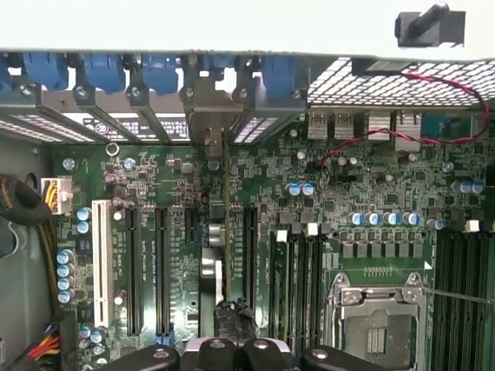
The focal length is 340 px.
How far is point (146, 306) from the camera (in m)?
0.24
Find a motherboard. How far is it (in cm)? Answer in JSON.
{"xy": [333, 248], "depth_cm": 24.7}
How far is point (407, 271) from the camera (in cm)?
25.1
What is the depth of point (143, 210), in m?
0.24
